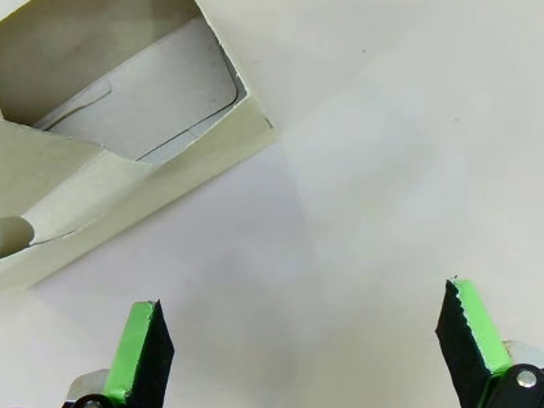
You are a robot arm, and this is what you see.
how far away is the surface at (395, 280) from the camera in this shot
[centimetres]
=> 23.1 centimetres
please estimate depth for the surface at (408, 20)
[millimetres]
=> 232 millimetres
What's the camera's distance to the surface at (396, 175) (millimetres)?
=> 232 millimetres
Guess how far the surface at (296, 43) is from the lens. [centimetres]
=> 24.1 centimetres
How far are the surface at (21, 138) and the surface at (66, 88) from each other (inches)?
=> 5.6 inches
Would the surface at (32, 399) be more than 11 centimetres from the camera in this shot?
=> Yes
